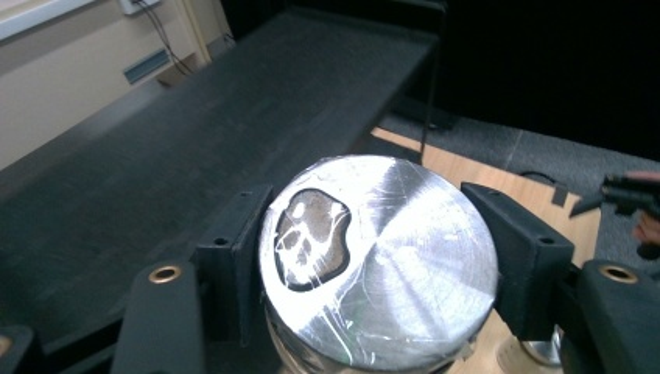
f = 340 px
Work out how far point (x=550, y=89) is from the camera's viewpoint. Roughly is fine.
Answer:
116 cm
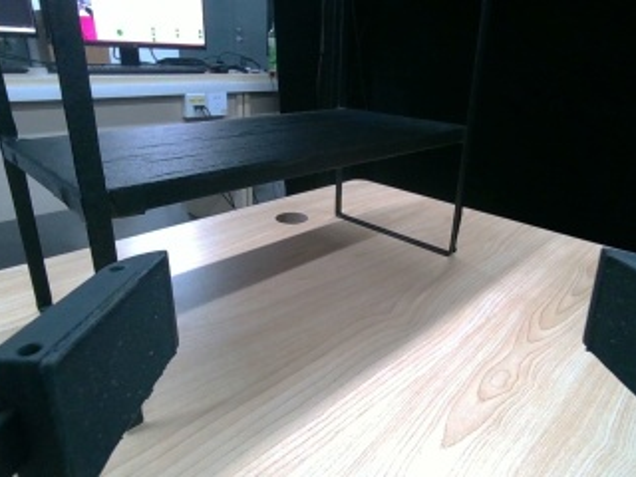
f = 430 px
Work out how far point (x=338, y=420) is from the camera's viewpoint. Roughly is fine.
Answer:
32 cm
